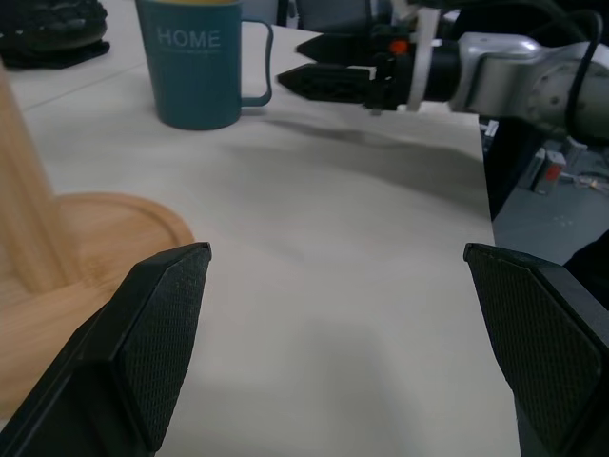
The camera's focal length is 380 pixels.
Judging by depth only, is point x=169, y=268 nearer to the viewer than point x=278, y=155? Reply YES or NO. YES
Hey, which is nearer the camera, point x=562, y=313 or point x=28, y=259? point x=562, y=313
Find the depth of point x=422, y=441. 5.4 in
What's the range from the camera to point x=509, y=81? 10.8 in
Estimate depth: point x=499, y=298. 3.3 in
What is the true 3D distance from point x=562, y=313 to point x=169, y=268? 2.9 in
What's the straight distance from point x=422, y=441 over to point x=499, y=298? 3.2 in
